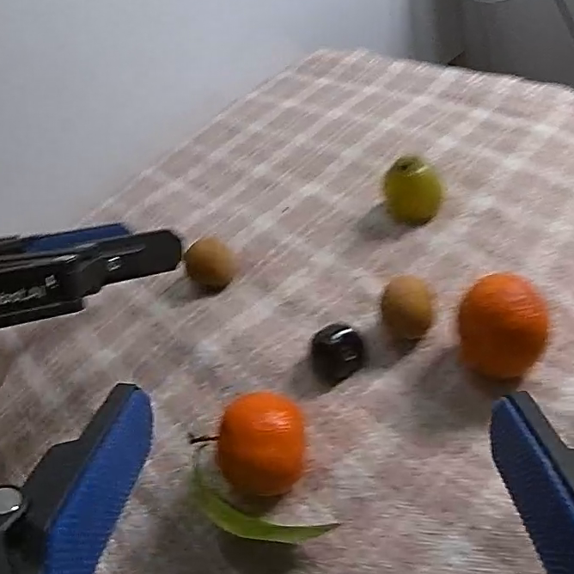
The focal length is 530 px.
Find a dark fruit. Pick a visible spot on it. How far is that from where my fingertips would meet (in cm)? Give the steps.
Where the fingertips would meet: pixel (320, 402), depth ≈ 12.9 cm
Dark fruit: pixel (338, 351), depth ≈ 21.3 cm
Ahead = object depth - fingertip depth = 21.3 - 12.9 = 8.4 cm
Right of the fingertips ≈ 0.8 cm
Down from the fingertips ≈ 0.2 cm
Straight-line distance = √(ahead² + right² + down²) = √(8.4² + 0.8² + 0.2²) = 8.4 cm
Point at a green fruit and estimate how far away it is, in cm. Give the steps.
Pixel: (410, 184)
Edge pixels: (413, 156), (413, 224)
Size in pixels = 224 - 156 = 68 px
True size ≈ 3.5 cm
Distance = focal length × true size / size in pixels = 530 × 3.5 / 68 = 27.3 cm
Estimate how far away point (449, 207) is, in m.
0.28
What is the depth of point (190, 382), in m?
0.24
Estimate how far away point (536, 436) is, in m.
0.09
